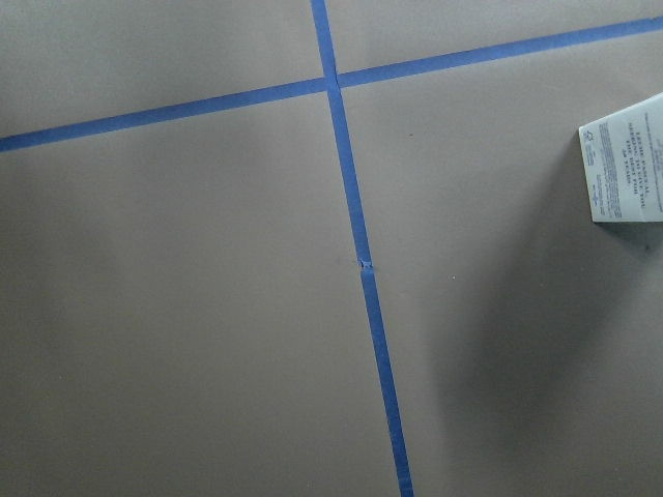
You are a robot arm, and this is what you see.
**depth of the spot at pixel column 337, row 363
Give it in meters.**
0.359 m

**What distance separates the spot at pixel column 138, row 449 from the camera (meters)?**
0.362 m

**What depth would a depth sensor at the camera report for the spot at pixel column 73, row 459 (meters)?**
0.362 m

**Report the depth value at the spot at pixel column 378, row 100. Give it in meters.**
0.348 m

